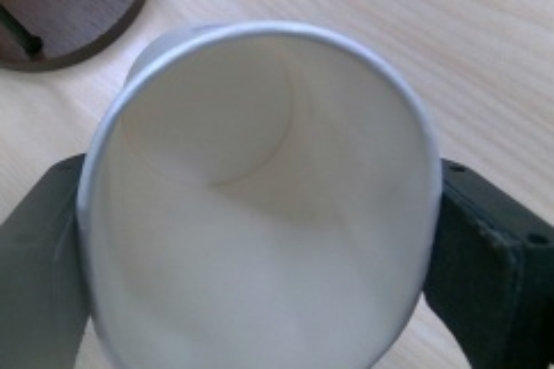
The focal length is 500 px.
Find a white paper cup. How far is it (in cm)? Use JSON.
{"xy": [259, 202], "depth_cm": 14.5}
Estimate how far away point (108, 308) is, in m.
0.082
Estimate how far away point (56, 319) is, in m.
0.069
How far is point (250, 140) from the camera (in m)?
0.160
